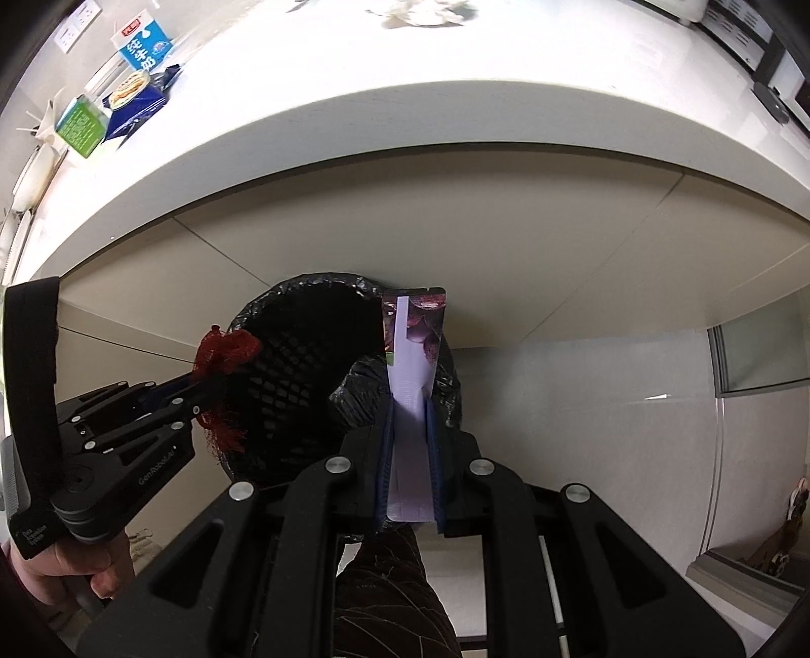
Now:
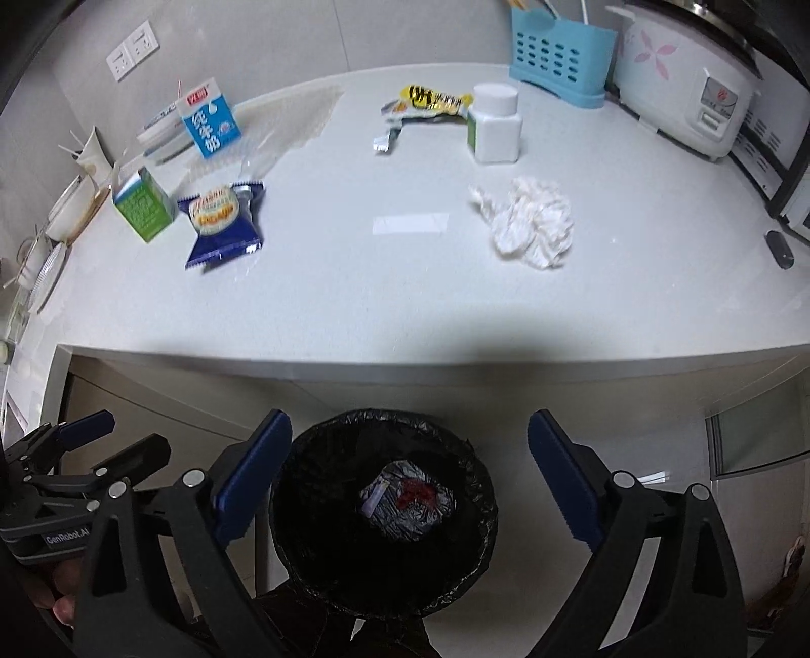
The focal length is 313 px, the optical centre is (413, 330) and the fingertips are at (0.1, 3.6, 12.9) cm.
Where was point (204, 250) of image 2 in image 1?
[120, 123]
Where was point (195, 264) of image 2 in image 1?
[109, 139]
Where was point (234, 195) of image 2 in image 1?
[148, 73]
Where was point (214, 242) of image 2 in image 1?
[127, 114]
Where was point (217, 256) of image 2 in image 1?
[131, 125]
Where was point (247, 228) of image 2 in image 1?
[155, 93]
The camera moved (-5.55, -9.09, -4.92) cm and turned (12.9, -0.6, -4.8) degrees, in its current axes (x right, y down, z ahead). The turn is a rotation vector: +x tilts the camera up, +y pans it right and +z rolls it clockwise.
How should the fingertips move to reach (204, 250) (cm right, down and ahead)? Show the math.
In image 1: (120, 123)
Lens distortion: too large to triangulate
Depth by eye ≈ 20.5 cm
Right of the camera ≈ -16.7 cm
Down from the camera ≈ -6.4 cm
From the fingertips = (right, down, depth) − fingertips = (-16.7, -6.4, 20.5) − (0.1, 3.6, 12.9) = (-16.8, -10.0, 7.6) cm
Between the fingers? no
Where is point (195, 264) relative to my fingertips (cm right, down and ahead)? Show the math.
In image 1: (109, 139)
Lens distortion: too large to triangulate
Depth by eye ≈ 20.5 cm
Right of the camera ≈ -17.7 cm
Down from the camera ≈ -5.3 cm
From the fingertips = (right, down, depth) − fingertips = (-17.7, -5.3, 20.5) − (0.1, 3.6, 12.9) = (-17.8, -8.9, 7.6) cm
Between the fingers? no
